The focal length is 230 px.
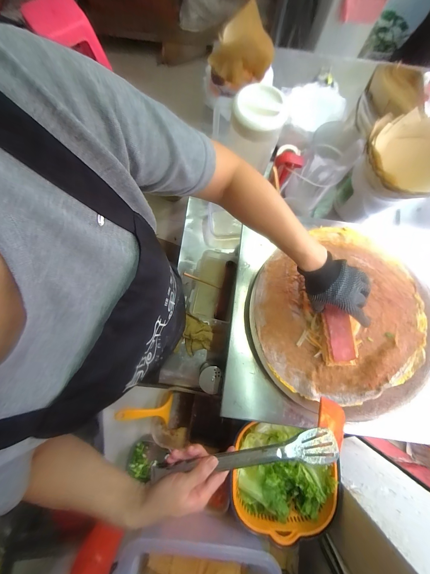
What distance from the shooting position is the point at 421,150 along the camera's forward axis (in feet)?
1.845

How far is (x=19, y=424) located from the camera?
0.206 m

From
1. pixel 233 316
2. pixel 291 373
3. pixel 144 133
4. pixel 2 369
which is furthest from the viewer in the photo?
pixel 233 316

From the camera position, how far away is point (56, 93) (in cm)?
16.1

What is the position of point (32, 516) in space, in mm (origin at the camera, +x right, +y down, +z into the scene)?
(-496, 621, 636)

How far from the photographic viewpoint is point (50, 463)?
0.340 meters

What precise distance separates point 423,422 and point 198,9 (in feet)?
7.905

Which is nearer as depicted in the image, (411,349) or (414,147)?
(411,349)

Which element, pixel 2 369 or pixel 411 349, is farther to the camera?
pixel 411 349

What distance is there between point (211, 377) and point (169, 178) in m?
0.446

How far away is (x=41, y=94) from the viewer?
0.154m

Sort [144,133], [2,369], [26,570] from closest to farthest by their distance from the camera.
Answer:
[2,369] < [144,133] < [26,570]

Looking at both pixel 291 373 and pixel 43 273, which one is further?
pixel 291 373

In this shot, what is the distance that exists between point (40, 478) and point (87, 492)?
0.220ft

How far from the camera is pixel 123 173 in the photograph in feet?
0.701

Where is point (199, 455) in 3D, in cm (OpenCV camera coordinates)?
(-2.5, 26.2, 36.5)

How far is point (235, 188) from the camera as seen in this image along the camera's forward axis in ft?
1.118

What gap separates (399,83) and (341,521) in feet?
3.518

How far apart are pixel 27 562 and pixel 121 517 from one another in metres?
0.566

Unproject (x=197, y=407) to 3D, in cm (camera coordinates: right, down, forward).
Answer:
(-4.8, 33.4, 64.8)

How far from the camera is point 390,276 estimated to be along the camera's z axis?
501mm

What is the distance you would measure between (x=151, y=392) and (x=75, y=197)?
0.595 m

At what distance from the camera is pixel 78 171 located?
0.192 meters
